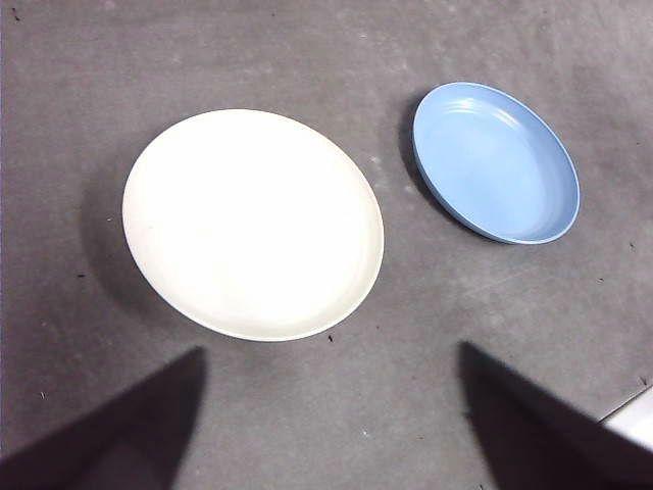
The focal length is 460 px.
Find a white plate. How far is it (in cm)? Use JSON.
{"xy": [254, 226], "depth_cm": 38.1}
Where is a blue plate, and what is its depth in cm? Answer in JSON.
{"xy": [495, 162], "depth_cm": 50.9}
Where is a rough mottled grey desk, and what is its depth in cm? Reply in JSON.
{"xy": [307, 52], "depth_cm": 49.1}
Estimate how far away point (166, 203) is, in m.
0.358
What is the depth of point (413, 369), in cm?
37.4
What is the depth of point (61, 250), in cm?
32.2
